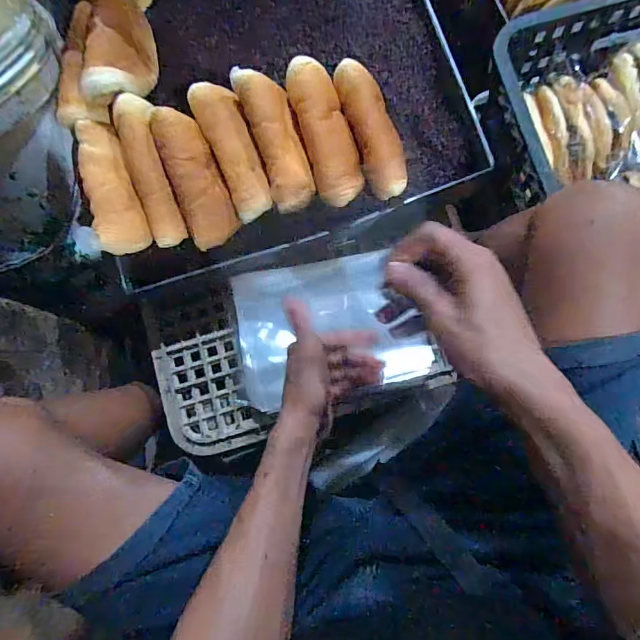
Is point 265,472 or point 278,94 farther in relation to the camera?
point 278,94

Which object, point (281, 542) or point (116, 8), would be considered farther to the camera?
point (116, 8)

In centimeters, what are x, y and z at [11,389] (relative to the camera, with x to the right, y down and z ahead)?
(-32.2, 7.4, 45.9)

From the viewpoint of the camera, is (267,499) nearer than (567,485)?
No

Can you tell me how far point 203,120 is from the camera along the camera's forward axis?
48.2 centimetres

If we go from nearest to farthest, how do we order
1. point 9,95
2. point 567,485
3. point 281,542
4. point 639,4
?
1. point 567,485
2. point 281,542
3. point 9,95
4. point 639,4

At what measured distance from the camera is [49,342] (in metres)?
0.534

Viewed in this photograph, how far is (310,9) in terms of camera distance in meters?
0.583

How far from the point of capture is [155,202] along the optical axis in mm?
486

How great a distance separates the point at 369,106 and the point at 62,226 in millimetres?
400

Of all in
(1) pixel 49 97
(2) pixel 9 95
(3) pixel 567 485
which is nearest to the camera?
(3) pixel 567 485

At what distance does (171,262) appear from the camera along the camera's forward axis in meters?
0.524

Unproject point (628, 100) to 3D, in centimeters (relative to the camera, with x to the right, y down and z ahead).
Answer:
(39.9, -28.3, 58.4)

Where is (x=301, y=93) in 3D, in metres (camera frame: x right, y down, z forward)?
(-0.019, -0.230, 0.460)

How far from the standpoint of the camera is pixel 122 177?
494mm

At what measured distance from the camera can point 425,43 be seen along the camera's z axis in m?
0.573

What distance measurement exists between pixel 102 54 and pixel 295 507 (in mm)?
493

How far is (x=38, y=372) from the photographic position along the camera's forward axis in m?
0.503

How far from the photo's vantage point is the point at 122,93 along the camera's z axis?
0.488 m

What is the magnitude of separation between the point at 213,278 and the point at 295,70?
24.0 centimetres

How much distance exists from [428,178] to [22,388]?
516 millimetres

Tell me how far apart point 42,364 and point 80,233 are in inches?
7.27

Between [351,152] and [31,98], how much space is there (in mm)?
334
